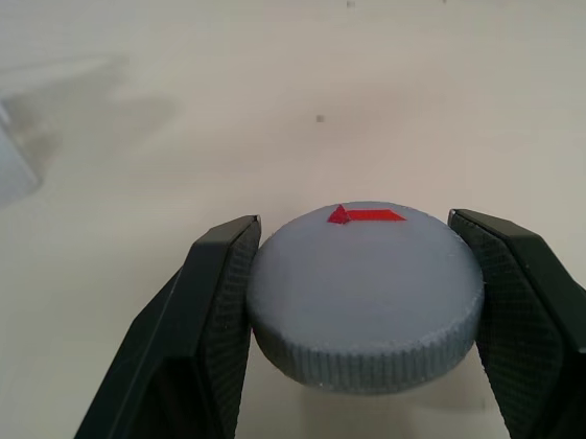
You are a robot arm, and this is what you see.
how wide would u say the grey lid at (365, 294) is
Probably around 4.4 centimeters.
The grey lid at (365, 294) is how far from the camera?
About 7.4 centimeters.
